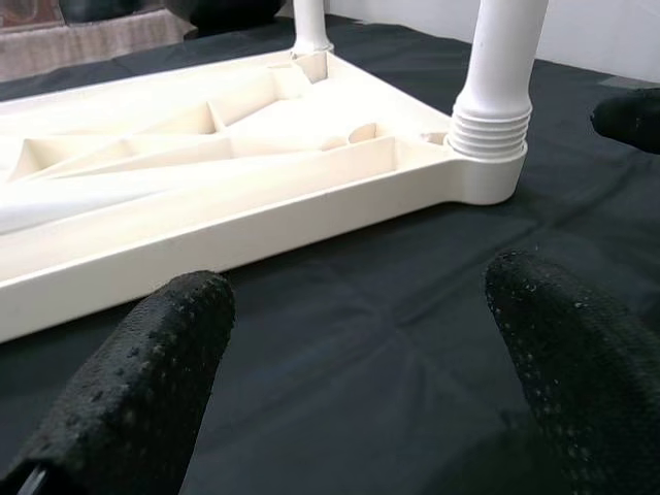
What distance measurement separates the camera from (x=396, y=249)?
0.832ft

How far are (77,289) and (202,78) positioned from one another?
1.094ft

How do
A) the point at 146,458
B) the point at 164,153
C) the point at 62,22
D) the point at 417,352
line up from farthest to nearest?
1. the point at 62,22
2. the point at 164,153
3. the point at 417,352
4. the point at 146,458

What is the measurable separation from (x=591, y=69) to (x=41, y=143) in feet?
1.923

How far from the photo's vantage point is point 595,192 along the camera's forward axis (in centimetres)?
28.2

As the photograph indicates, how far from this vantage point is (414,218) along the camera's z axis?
0.913 feet

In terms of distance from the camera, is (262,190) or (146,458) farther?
(262,190)

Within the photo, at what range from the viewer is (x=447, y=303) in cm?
21.5

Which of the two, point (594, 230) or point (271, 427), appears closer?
point (271, 427)

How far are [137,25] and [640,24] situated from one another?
106.1 centimetres

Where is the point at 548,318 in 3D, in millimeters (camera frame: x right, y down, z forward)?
(40, 13, 77)

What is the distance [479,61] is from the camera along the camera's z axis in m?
0.244

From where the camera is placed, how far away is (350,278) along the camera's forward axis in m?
0.236

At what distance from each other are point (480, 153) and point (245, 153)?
0.550ft

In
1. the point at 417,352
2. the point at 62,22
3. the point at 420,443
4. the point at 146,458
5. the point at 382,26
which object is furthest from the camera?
the point at 62,22

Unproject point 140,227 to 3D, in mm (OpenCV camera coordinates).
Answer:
(-110, -11, 243)

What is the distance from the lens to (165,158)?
313mm

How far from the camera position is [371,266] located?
0.796 ft

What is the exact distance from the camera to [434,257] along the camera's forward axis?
0.802 ft

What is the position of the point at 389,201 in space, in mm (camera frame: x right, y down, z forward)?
(37, -28, 268)

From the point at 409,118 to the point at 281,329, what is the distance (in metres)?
0.213

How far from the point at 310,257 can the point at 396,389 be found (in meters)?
0.102
